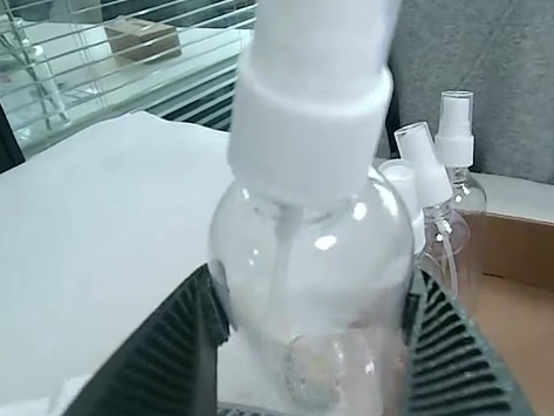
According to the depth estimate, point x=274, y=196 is 9.6 cm from the camera.
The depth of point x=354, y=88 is 8.3 cm.
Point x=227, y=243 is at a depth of 11.6 cm.
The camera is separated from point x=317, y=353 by 12.5 cm.
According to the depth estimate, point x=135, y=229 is 49.4 cm from the camera.
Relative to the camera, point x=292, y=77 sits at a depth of 8.3 cm.
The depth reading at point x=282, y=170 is 9.2 cm.
